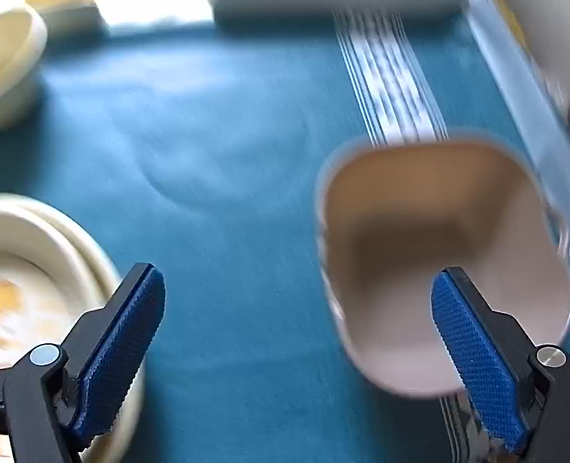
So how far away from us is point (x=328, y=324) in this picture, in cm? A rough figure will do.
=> 26 centimetres
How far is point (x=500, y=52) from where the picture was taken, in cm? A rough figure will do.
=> 33 centimetres
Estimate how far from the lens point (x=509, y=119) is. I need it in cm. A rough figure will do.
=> 33 centimetres
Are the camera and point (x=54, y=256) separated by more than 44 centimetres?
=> Nope
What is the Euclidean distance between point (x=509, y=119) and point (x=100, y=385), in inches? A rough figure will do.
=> 15 inches
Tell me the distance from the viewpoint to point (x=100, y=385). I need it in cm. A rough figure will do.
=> 8 centimetres
